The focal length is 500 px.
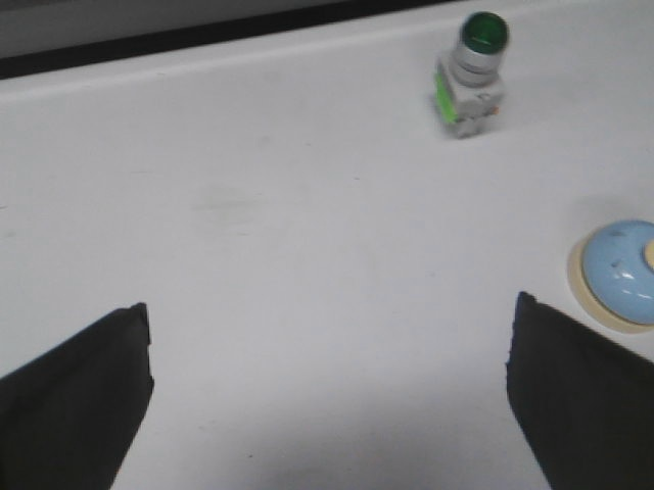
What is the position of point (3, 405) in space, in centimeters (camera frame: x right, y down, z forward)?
(-4.5, 2.5, 7.0)

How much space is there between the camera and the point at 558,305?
0.978 ft

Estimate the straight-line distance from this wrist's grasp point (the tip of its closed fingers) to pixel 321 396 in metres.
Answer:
0.166

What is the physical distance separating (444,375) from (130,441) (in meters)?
0.203

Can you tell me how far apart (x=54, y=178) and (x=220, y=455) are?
194 millimetres

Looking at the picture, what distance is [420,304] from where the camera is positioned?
11.55 inches

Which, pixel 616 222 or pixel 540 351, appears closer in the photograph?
pixel 540 351

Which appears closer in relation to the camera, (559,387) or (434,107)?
(559,387)

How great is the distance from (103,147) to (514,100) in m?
0.279

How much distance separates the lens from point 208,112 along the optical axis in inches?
13.36

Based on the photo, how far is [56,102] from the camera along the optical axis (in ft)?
1.103

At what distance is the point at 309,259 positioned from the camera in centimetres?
30.1

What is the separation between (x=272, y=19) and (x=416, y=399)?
273mm

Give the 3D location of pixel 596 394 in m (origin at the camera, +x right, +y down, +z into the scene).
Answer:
(0.045, 0.028, 0.085)

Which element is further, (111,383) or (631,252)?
(631,252)

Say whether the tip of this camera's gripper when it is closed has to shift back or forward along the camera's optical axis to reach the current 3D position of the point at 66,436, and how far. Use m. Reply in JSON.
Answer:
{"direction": "back", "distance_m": 0.033}

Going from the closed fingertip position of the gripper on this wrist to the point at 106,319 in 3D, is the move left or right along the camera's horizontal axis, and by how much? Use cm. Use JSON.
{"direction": "left", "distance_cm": 4.4}

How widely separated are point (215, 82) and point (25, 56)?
126 millimetres

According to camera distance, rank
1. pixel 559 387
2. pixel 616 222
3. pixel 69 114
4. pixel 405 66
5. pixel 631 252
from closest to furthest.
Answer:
pixel 559 387
pixel 631 252
pixel 616 222
pixel 69 114
pixel 405 66

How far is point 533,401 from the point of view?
0.106 m

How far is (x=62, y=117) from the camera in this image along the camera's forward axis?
1.090 feet

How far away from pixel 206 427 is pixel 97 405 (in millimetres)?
186

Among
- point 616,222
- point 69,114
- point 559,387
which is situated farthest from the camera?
point 69,114

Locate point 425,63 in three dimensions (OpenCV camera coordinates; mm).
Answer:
(70, -115, 363)

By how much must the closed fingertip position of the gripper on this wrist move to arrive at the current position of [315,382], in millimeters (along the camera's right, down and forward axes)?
(-6, 53, 158)

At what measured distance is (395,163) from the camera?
32.9cm

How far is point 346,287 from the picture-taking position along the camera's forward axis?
11.64 inches
